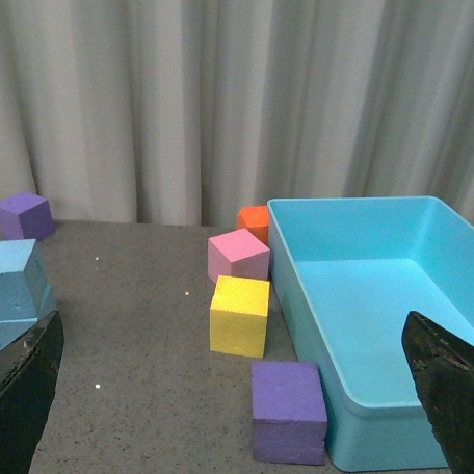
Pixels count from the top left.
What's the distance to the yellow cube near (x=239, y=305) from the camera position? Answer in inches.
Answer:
17 in
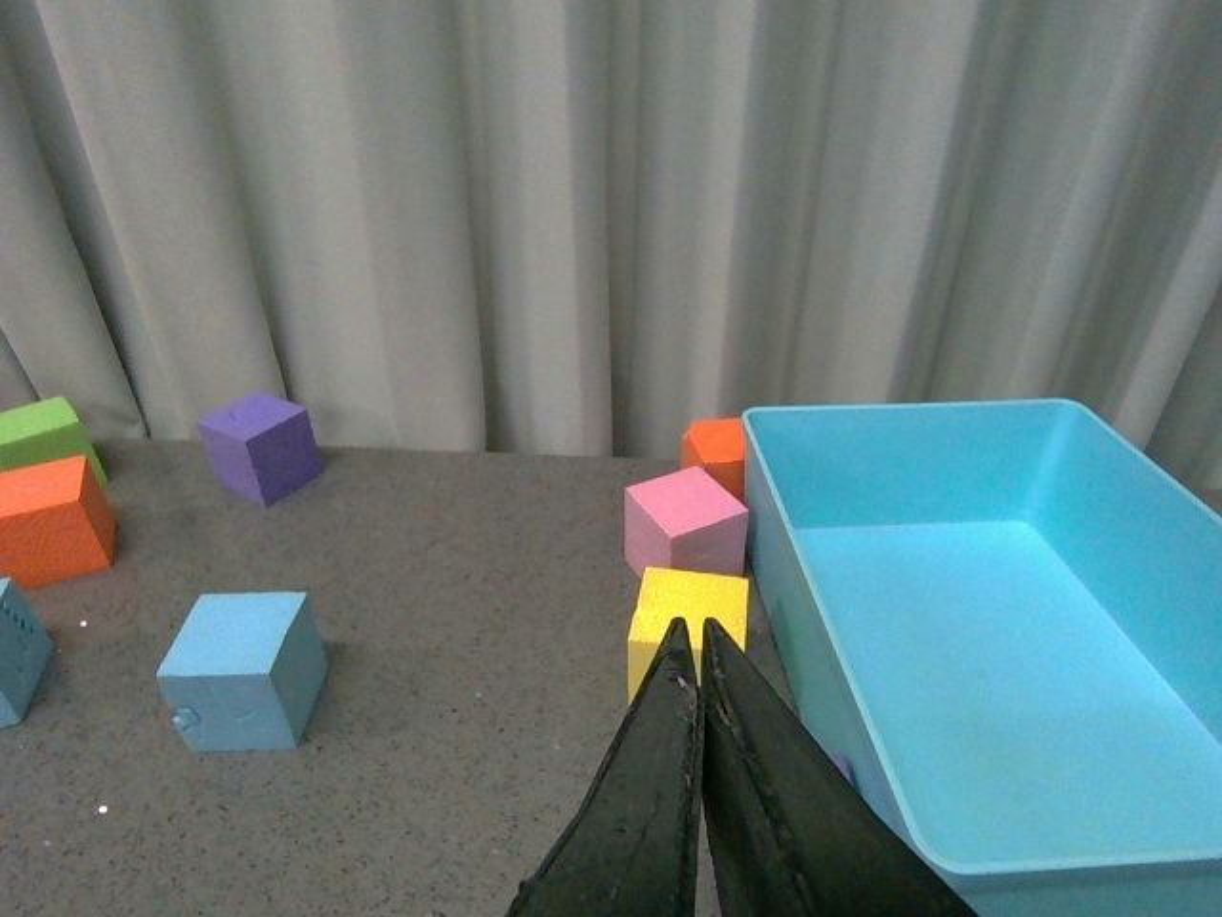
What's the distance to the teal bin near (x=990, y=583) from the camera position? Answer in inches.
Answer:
20 in
